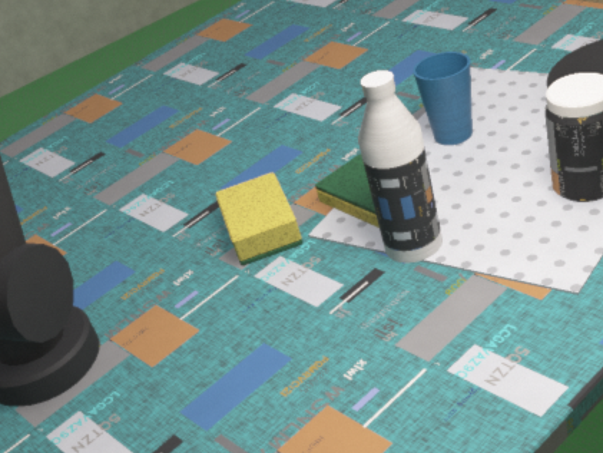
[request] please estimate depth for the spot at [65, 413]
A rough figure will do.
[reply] 898 millimeters
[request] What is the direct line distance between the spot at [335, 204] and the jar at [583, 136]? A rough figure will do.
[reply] 283 millimeters
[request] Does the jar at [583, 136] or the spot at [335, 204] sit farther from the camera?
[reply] the spot at [335, 204]
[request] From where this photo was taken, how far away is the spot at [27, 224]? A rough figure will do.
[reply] 1219 millimeters
